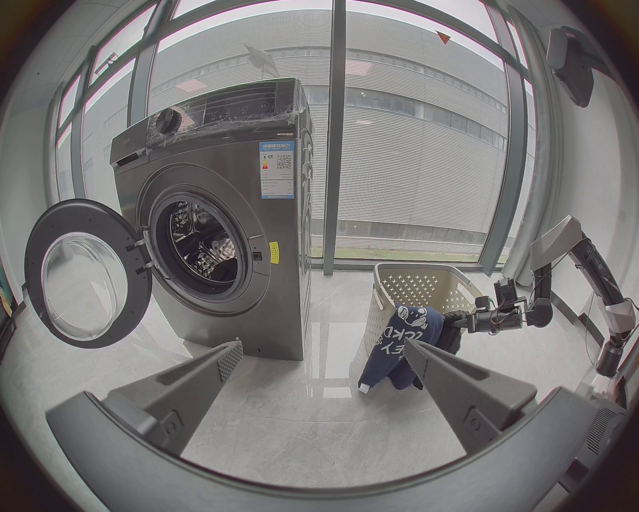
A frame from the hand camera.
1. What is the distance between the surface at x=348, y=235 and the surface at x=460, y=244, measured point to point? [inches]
39.7 in
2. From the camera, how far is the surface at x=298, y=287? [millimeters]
428 mm
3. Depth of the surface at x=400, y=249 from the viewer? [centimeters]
125.3 cm
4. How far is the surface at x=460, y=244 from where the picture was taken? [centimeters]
122.9 cm
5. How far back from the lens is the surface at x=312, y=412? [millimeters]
441 mm
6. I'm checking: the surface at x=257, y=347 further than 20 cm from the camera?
yes
